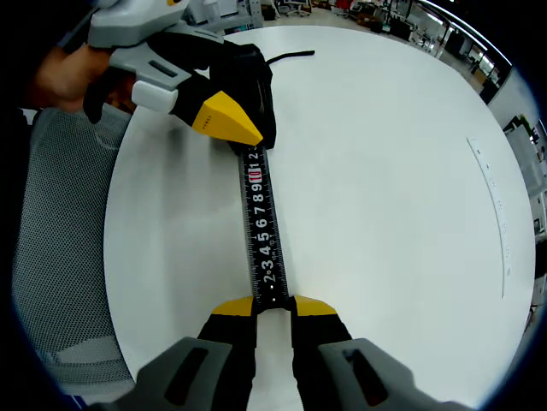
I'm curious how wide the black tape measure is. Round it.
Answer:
The black tape measure: about 2 centimeters.
